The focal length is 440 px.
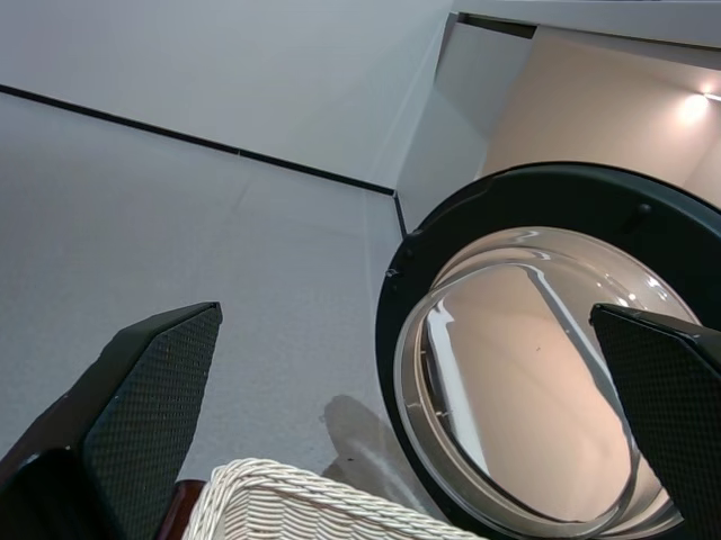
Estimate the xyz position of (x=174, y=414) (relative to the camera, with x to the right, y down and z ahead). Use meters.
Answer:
(-0.037, 0.027, 0.087)

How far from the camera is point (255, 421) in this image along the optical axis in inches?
28.85

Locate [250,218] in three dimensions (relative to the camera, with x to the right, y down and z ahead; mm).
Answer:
(-316, -163, 1275)

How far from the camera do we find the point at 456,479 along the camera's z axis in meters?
0.422

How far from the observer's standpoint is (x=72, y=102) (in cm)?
153.8

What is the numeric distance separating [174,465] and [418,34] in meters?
1.583

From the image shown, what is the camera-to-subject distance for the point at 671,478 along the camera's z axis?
0.084 m

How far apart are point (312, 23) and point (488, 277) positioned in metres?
1.307

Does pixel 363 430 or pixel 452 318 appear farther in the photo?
pixel 363 430

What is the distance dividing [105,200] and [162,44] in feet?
2.126

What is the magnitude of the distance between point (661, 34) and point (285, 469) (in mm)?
601

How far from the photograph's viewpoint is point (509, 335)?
402 mm

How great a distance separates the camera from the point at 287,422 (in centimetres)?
75.1

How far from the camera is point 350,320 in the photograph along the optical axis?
1.035 metres

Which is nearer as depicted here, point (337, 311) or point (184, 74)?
point (337, 311)

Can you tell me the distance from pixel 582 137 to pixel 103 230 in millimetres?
1029

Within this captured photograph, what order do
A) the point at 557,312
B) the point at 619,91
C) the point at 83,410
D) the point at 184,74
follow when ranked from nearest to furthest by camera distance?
1. the point at 83,410
2. the point at 557,312
3. the point at 619,91
4. the point at 184,74

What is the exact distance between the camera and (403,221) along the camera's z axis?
158.7cm

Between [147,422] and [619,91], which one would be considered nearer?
[147,422]

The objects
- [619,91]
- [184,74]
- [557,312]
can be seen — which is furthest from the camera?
[184,74]

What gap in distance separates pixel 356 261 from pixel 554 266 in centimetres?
90.6

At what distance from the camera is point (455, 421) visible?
42.7cm

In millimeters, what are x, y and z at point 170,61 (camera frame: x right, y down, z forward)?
(-635, -715, 1467)
